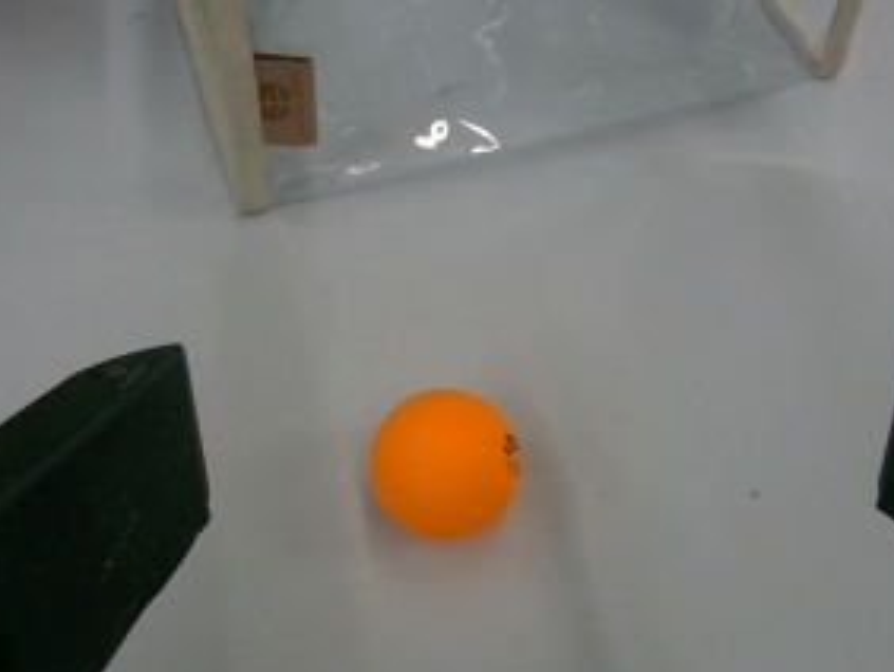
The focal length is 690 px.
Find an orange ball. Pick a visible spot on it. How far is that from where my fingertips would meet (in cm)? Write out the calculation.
Where the fingertips would meet: pixel (548, 420), depth ≈ 11.2 cm
Orange ball: pixel (445, 464), depth ≈ 16.9 cm
Forward = object depth − fingertip depth = 16.9 − 11.2 = 5.7 cm
Right of the fingertips ≈ -2.1 cm
Down from the fingertips ≈ 1.4 cm
Distance = √(forward² + right² + down²) = √(5.7² + (-2.1)² + 1.4²) = 6.2 cm
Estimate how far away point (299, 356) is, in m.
0.222
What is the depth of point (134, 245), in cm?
23.9
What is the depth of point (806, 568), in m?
0.196
